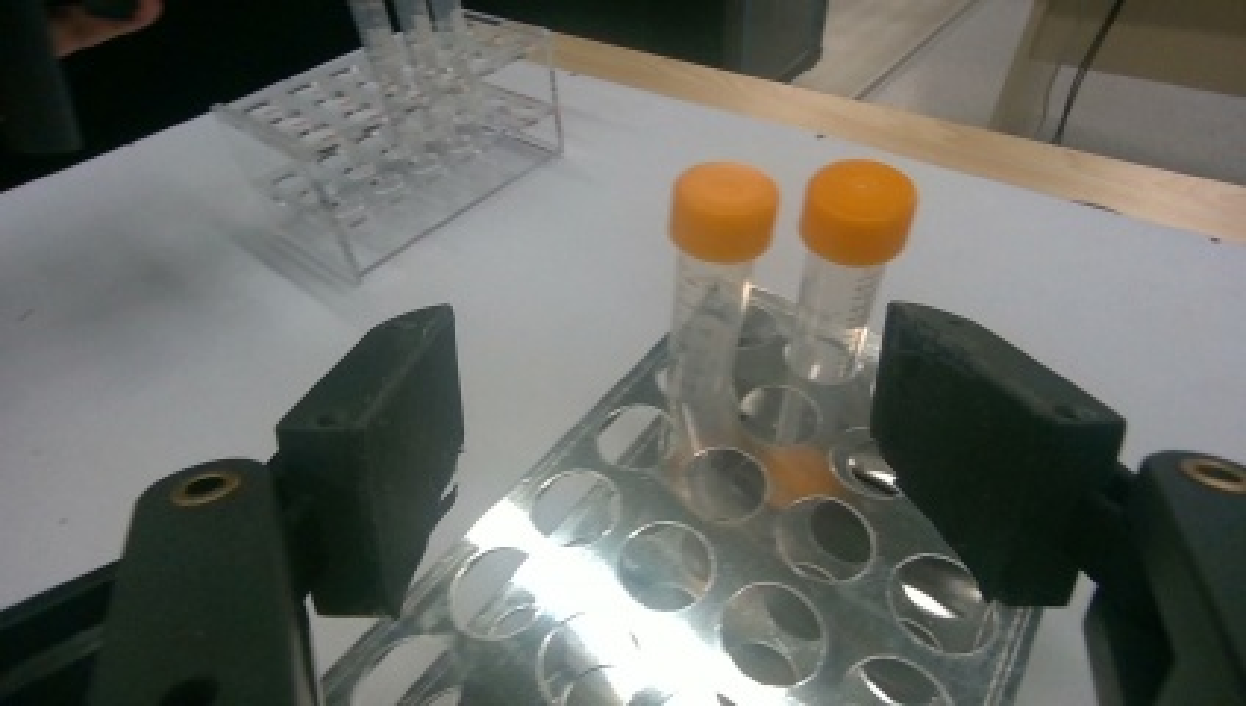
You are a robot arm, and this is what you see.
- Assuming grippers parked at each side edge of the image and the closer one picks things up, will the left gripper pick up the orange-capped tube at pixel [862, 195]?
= no
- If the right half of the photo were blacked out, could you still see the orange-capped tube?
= no
